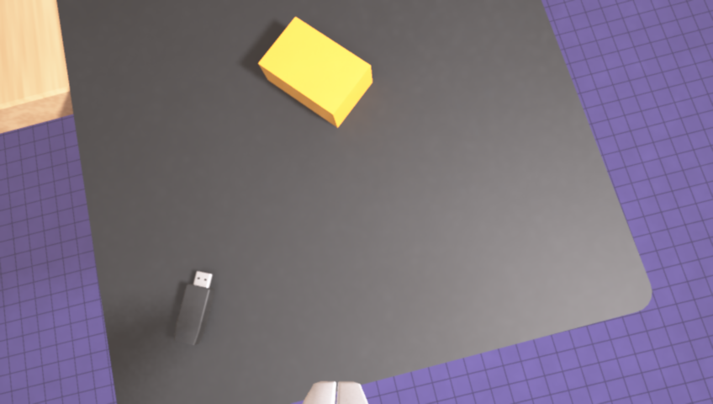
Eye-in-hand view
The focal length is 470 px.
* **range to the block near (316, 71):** 23.8 cm.
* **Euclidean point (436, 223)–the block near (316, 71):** 9.7 cm.
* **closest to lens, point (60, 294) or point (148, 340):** Point (148, 340).
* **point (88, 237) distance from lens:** 124.2 cm.
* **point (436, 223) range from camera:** 23.8 cm.
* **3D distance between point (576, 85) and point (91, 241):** 132.3 cm.
